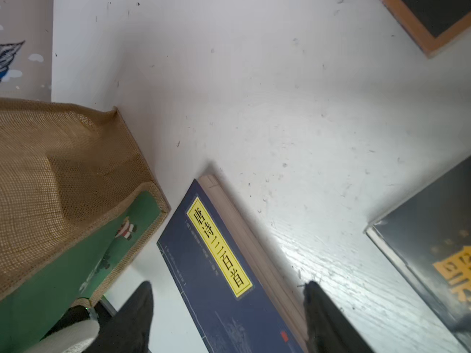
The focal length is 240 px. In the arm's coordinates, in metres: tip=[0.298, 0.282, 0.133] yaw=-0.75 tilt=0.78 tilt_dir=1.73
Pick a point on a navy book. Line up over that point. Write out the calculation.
Navy book: at (251, 342)
Spot straight below the gripper: (326, 222)
Gap right in the picture ≈ -0.056 m
Gap up in the picture ≈ -0.103 m
Picture right, in the arm's axes = (cos(yaw), sin(yaw)) = (cos(-0.75), sin(-0.75)) = (0.732, -0.682)
Picture up, in the arm's axes = (-sin(yaw), cos(yaw)) = (0.682, 0.732)
Move = gap right × picture right + gap up × picture up = -0.056 × (0.732, -0.682) + (-0.103) × (0.682, 0.732) = (-0.111, -0.037) m
New position = tip + move = (0.298, 0.282) + (-0.111, -0.037) = (0.187, 0.245) m
Distance to move = √((-0.111)² + (-0.037)²) = 0.117 m
Lined up before the move (within 0.02 m)? 0.117 ≥ 0.02, so no
